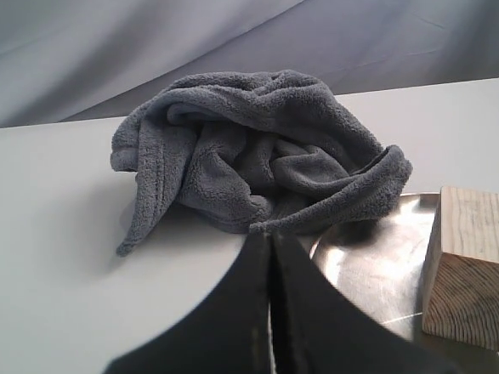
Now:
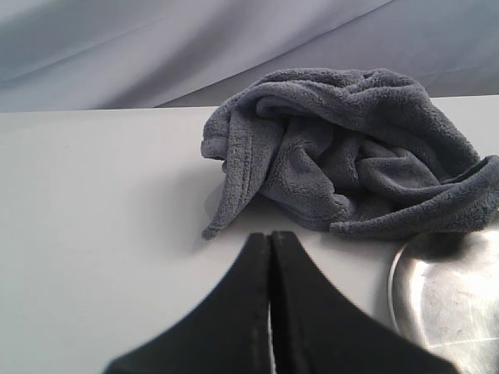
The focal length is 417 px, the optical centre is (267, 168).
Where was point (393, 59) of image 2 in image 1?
[306, 59]
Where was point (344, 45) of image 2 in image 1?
[259, 47]
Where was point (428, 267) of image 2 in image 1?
[343, 256]
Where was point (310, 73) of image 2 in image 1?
[219, 77]
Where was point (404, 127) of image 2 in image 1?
[312, 125]
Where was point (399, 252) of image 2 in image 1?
[315, 245]
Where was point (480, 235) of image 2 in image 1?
[386, 220]
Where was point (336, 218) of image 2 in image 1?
[255, 219]
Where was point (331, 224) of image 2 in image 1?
[250, 226]
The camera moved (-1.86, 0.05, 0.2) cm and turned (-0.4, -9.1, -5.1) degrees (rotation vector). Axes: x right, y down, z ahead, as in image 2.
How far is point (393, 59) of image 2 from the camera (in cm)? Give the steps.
Match in image 1: (306, 59)
Lens distortion: small
With the camera's turn undone = (306, 59) rotated by (0.4, 9.1, 5.1) degrees = (385, 60)
Shift in x = 385 - 393 = -8 px, too small to triangulate
Estimated depth ~ 111.6 cm
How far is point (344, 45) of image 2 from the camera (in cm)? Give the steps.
Match in image 1: (259, 47)
Lens distortion: small
With the camera's turn undone = (259, 47) rotated by (0.4, 9.1, 5.1) degrees = (337, 45)
Shift in x = 337 - 344 = -7 px, too small to triangulate
Estimated depth ~ 108.9 cm
